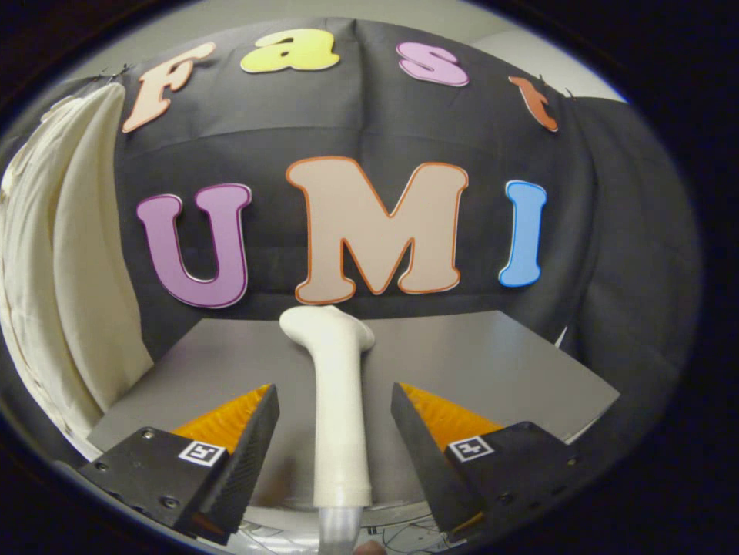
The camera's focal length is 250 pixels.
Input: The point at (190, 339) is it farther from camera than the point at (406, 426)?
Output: Yes.
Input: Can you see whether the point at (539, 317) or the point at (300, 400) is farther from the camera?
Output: The point at (539, 317).
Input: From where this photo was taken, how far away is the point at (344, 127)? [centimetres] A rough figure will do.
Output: Around 41cm.
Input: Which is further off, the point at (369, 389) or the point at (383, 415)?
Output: The point at (369, 389).
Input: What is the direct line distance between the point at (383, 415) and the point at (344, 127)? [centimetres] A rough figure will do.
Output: Around 53cm.
